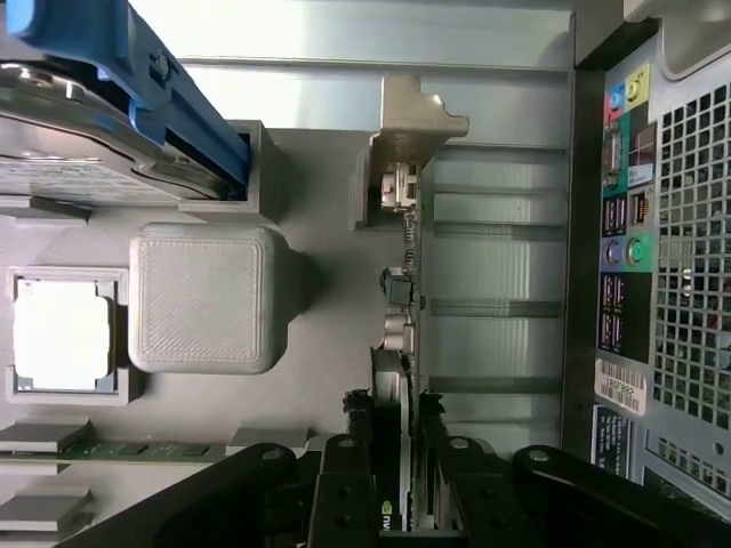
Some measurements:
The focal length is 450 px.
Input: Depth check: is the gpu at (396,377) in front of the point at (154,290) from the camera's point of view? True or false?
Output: False.
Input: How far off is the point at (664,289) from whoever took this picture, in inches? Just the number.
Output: 6.6
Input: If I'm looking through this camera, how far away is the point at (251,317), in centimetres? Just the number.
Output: 8.2
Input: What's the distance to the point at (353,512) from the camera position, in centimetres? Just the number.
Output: 7.9
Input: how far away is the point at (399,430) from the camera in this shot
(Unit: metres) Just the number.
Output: 0.138
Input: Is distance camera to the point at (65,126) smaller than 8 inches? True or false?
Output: True.
